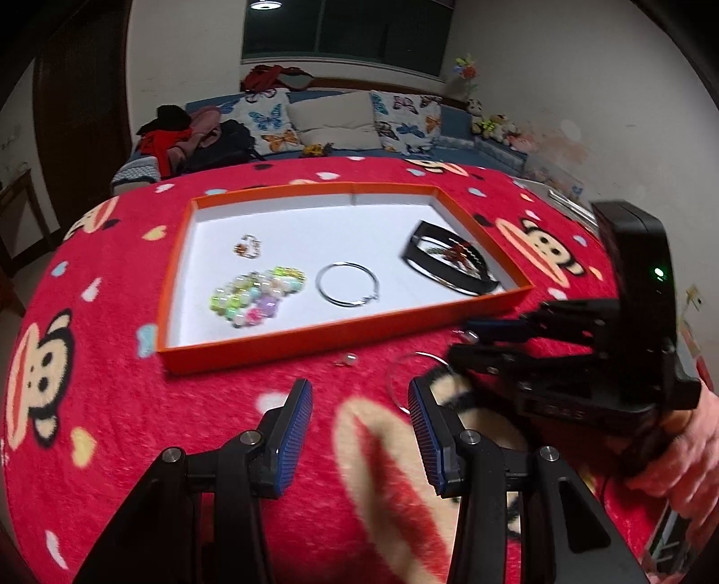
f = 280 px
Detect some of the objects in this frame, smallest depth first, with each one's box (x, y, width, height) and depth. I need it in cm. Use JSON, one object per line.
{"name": "colorful bead bracelet", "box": [210, 266, 96, 61], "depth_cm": 19.2}
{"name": "black bracelet", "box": [402, 221, 97, 74], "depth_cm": 23.1}
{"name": "orange shallow box", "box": [158, 182, 375, 192], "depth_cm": 27.2}
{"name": "red cloth", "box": [138, 128, 54, 50], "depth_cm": 82.4}
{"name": "white pillow", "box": [221, 89, 82, 66], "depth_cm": 124.4}
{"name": "white pillow", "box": [288, 91, 94, 59], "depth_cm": 146.3}
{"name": "white pillow", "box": [370, 91, 71, 63], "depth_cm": 159.1}
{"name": "stuffed toy", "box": [508, 134, 28, 20], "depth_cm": 161.5}
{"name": "stuffed toy", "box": [479, 119, 18, 21], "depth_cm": 178.0}
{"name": "stuffed toy", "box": [466, 98, 18, 36], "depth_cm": 184.7}
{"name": "blue sofa", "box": [185, 90, 334, 86], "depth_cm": 195.4}

